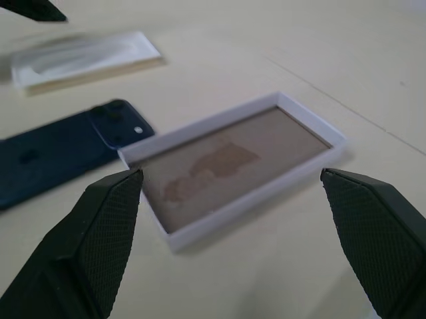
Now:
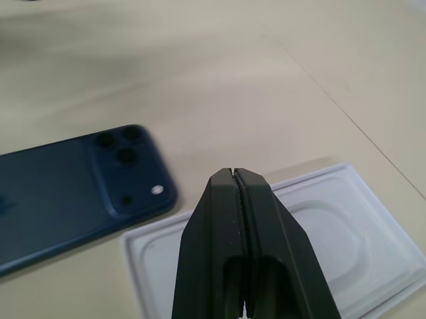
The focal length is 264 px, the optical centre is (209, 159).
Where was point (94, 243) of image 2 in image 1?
[100, 166]
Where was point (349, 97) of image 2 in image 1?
[282, 56]
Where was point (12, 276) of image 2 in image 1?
[51, 190]
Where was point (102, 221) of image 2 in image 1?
[103, 152]
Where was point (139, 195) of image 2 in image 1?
[126, 135]
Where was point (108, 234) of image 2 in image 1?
[108, 159]
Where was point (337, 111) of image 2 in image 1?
[272, 67]
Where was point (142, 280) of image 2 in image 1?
hidden
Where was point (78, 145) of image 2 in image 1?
[81, 117]
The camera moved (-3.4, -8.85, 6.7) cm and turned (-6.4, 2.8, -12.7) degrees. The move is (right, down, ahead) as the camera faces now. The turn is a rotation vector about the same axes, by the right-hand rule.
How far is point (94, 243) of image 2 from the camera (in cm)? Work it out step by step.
Same point in image 1: (100, 166)
Lens distortion: small
With the camera's turn undone = (100, 166) rotated by (6.4, -2.8, 12.7) degrees = (88, 110)
Shift in y = 110 - 243 = -133 px
Pixels from centre = 110 - 159 = -49 px
Depth = (focal length * move down - pixels from centre * move ahead) / shift = (264 * (-8.85) - (-49) * 6.7) / (-133) = (-2336.4 - (-328.3)) / (-133) = -2008.1 / (-133) = 15.1 cm
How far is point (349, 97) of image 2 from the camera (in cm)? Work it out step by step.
Same point in image 1: (282, 56)
Lens distortion: small
With the camera's turn undone = (282, 56) rotated by (6.4, -2.8, 12.7) degrees = (296, 41)
Shift in y = 41 - 97 = -56 px
Pixels from centre = 41 - 159 = -118 px
Depth = (focal length * move down - pixels from centre * move ahead) / shift = (264 * (-8.85) - (-118) * 6.7) / (-56) = (-2336.4 - (-790.6)) / (-56) = -1545.8 / (-56) = 27.6 cm
